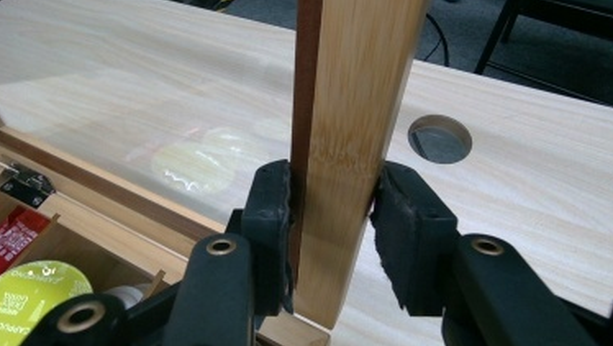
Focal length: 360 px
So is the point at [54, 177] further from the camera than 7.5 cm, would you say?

yes

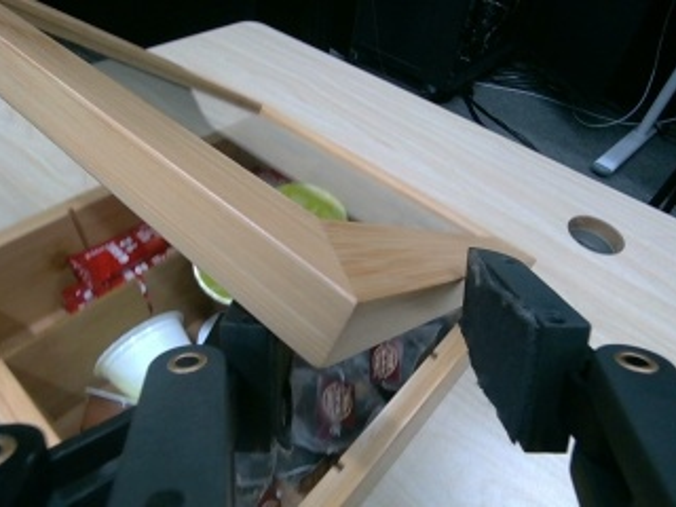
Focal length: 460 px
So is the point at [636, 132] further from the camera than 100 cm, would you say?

yes

